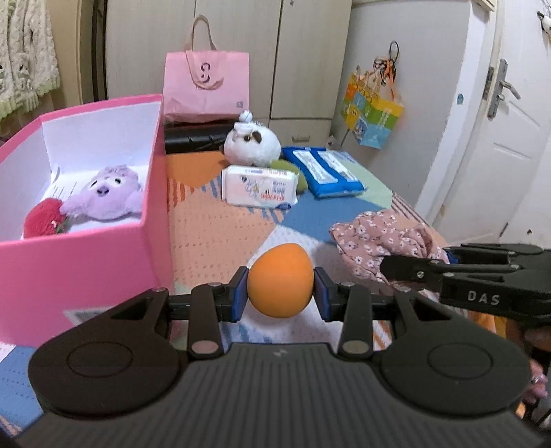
Please report the distance between the lens and the orange egg-shaped sponge at pixel (280, 280). I need it in meters.
=> 0.128 m.
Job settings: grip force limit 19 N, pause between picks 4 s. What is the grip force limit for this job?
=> The grip force limit is 19 N.
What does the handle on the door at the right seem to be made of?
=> The door handle seems to be made of metal.
What is the depth value of the blue wipes pack at pixel (325, 171), in meters?
=> 0.358 m.
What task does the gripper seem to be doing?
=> Picking up items and sorting them
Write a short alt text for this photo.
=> A robot gripper reaches over a table holding a pink-sided bin, soft items and small packets.
Between the pink paper bag at pixel (207, 86) and the white plush at pixel (253, 145), which is nearer the lens?
=> The white plush.
What's the camera depth reading for the cloth at pixel (382, 238), in meters?
=> 0.190 m.
